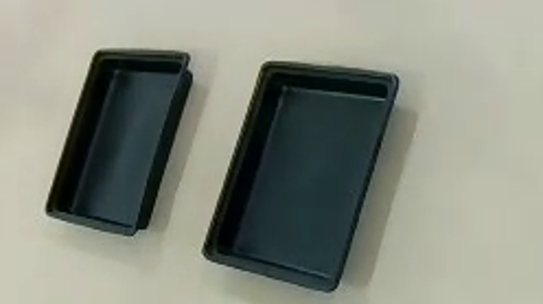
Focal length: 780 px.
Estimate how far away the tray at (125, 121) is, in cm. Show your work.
Actual size ≈ 19.0 cm
Opposite edges: (94, 225), (146, 51)
Size in the image = √((146 - 94)² + (225 - 51)²) = 182 px
Distance = focal length · actual size / size in the image = 780 · 19.0 / 182 = 81.4 cm
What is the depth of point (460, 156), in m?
0.631
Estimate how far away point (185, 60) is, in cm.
74.5
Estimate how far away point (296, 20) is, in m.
0.733
